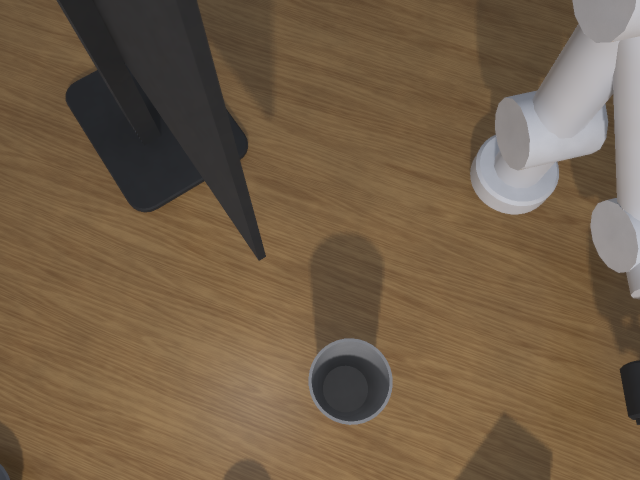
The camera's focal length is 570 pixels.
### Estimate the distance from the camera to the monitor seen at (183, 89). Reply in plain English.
0.333 m or so.

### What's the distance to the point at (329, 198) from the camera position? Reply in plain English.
That's 0.718 m.

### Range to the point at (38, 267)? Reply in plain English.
About 0.686 m from the camera.

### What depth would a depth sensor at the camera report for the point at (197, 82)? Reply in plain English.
Looks like 0.277 m.

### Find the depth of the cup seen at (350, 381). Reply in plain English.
0.641 m, roughly.

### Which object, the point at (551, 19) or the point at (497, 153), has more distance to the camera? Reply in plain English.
The point at (551, 19) sits farther back.

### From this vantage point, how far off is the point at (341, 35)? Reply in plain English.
Looks like 0.800 m.

